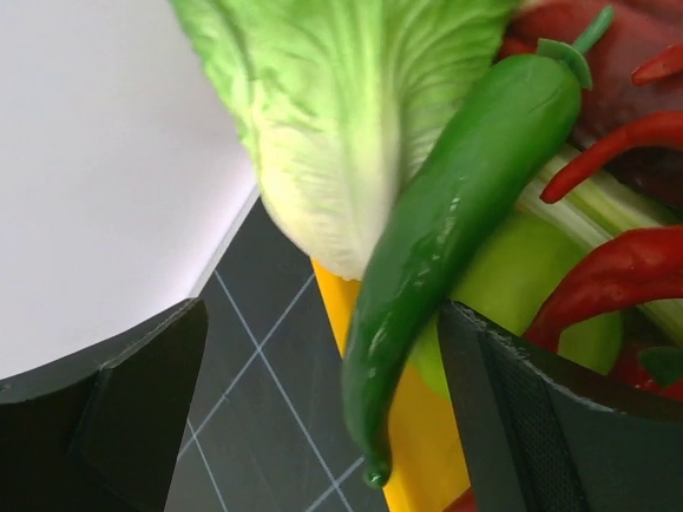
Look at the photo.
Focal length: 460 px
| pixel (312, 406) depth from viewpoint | 29.8 centimetres |
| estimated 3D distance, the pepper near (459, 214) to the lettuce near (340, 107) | 5.0 centimetres |
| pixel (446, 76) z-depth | 13.9 centimetres |
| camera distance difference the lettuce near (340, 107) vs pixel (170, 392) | 2.6 centimetres |
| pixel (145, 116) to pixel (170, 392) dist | 22.6 centimetres |
